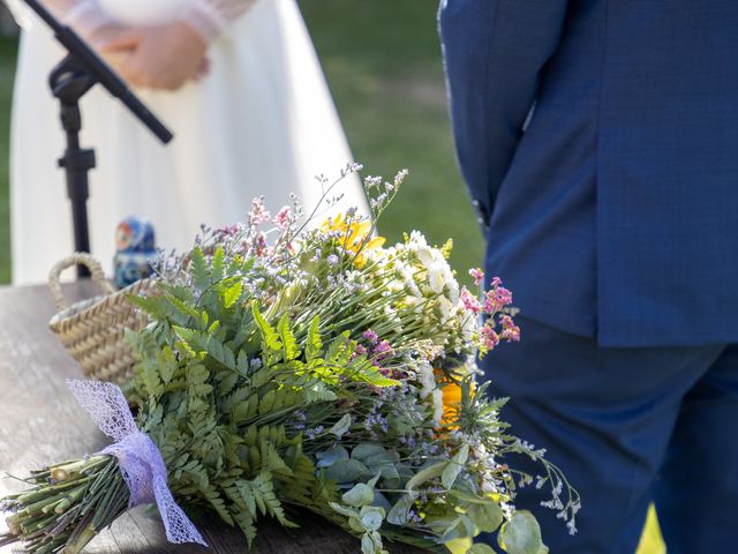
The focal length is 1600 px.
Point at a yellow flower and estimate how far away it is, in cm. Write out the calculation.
Pixel: (354, 237)
Opposite edges: (328, 218), (374, 249)
Size in the image = √((374 - 328)² + (249 - 218)²) = 55 px
Real size ≈ 5.4 cm
Depth = focal length × real size / size in the image = 1600 × 5.4 / 55 = 157.1 cm
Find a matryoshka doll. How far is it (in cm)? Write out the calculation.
Pixel: (133, 251)
Opposite edges: (127, 285), (137, 217)
Size in the image = √((137 - 127)² + (285 - 217)²) = 69 px
Real size ≈ 8.6 cm
Depth = focal length × real size / size in the image = 1600 × 8.6 / 69 = 199.4 cm
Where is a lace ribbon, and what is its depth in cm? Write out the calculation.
Pixel: (134, 456)
Opposite edges: (87, 381), (188, 541)
Size in the image = √((188 - 87)² + (541 - 381)²) = 189 px
Real size ≈ 17.3 cm
Depth = focal length × real size / size in the image = 1600 × 17.3 / 189 = 146.5 cm
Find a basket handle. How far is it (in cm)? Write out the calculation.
Pixel: (70, 263)
Opposite edges: (49, 285), (102, 268)
Size in the image = √((102 - 49)² + (285 - 268)²) = 56 px
Real size ≈ 6.4 cm
Depth = focal length × real size / size in the image = 1600 × 6.4 / 56 = 182.9 cm
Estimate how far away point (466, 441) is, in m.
1.465
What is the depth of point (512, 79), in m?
1.885
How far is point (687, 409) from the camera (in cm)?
200.1
